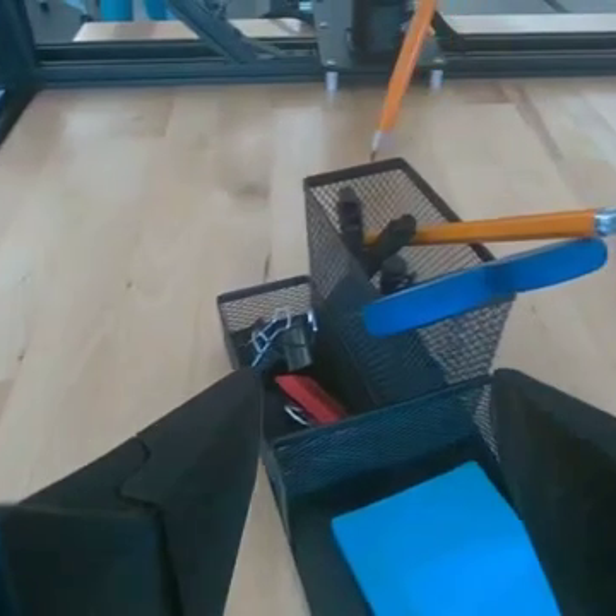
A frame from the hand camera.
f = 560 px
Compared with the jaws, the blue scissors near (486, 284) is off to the right.
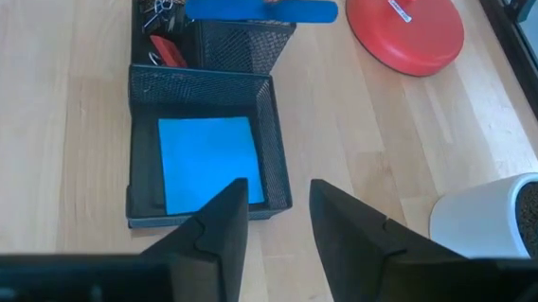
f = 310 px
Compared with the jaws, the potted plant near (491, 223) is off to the right.
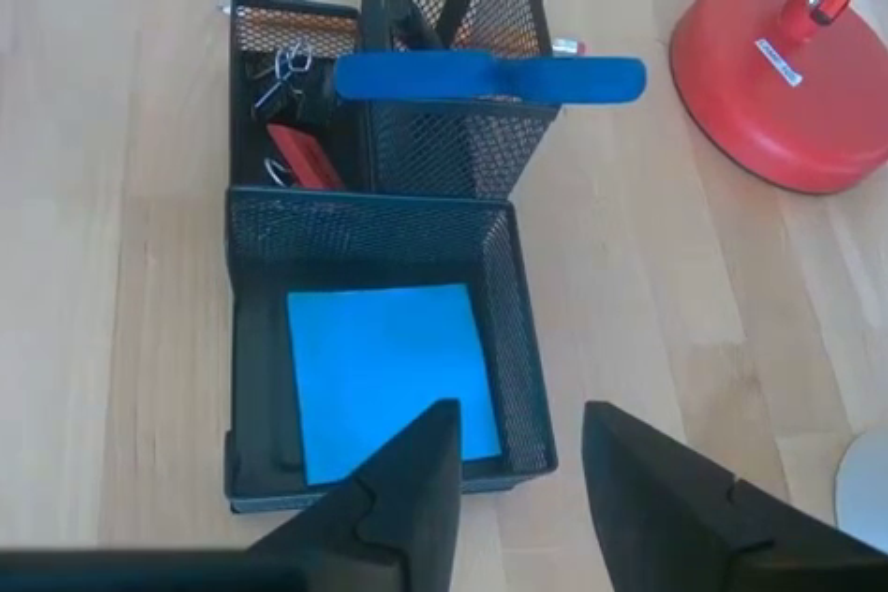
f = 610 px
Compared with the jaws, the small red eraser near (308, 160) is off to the left.
